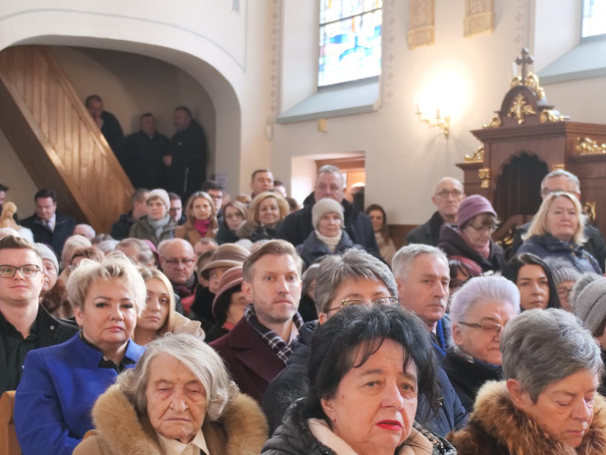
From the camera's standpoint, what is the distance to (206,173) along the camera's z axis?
1218cm

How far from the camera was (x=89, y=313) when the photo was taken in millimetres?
2956

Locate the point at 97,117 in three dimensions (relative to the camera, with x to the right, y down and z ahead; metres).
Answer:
(-2.39, -1.28, 12.02)

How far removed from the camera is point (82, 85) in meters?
12.5

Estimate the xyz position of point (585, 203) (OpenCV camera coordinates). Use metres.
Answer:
(1.85, -0.16, 6.53)

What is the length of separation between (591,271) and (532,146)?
2.76 meters

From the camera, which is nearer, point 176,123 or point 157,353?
point 157,353

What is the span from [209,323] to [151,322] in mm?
493

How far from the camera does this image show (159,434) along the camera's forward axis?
237 cm

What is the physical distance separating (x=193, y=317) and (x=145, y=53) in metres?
7.48

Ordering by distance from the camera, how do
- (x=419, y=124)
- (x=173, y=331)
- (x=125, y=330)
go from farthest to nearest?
(x=419, y=124), (x=173, y=331), (x=125, y=330)

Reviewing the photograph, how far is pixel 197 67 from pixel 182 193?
1574 mm

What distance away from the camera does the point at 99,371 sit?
288cm

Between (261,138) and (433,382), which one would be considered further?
(261,138)

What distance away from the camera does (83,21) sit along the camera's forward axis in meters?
10.3

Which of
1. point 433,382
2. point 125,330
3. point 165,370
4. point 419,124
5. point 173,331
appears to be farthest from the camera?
point 419,124

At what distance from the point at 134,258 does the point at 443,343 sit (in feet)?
7.34

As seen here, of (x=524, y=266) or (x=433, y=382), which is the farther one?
(x=524, y=266)

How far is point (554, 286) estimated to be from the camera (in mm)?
3939

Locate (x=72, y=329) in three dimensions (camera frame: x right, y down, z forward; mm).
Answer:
(-770, 343, 3407)

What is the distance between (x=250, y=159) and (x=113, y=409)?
29.8 feet

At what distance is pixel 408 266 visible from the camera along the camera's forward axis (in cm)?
329

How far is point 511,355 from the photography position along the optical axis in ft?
7.00
